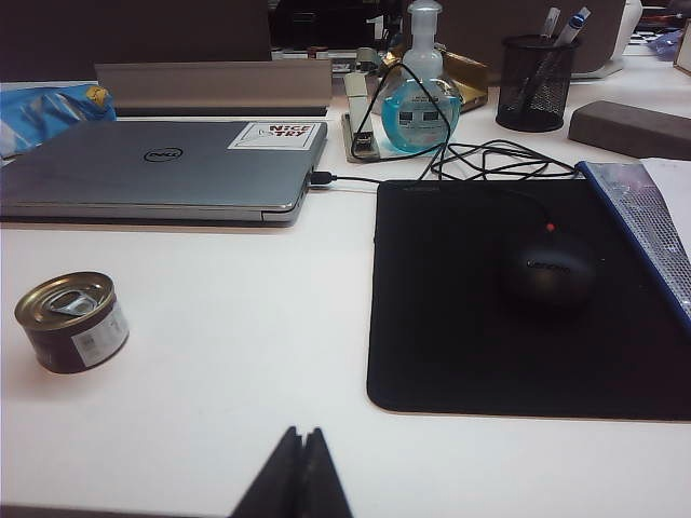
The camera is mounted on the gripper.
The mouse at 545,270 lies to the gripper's right.
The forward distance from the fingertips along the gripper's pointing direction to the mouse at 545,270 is 207 millimeters.
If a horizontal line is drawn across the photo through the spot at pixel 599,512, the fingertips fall above it.
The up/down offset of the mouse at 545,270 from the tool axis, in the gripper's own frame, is 92 millimeters down.
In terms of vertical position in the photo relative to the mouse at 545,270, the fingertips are further down.
